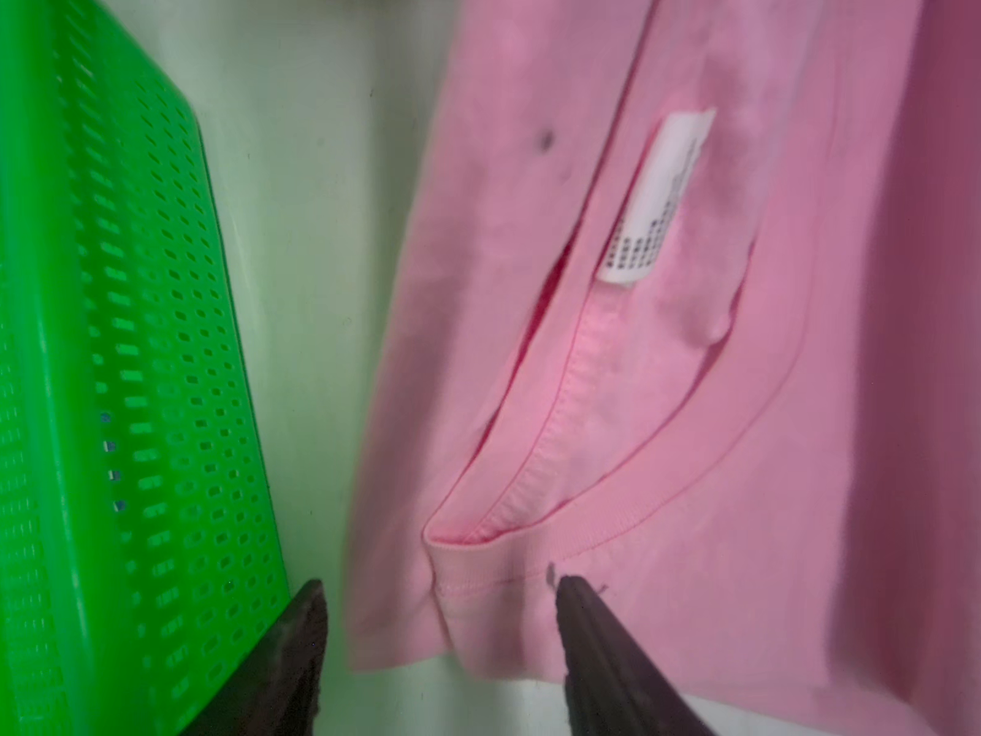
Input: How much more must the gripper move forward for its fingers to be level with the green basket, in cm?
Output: 2.0 centimetres or so.
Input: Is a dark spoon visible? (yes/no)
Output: No.
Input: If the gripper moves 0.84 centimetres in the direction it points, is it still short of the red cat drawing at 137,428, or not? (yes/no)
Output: The camera can't see the red cat drawing from here.
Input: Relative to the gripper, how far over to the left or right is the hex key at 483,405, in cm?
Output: The camera can't see the hex key from here.
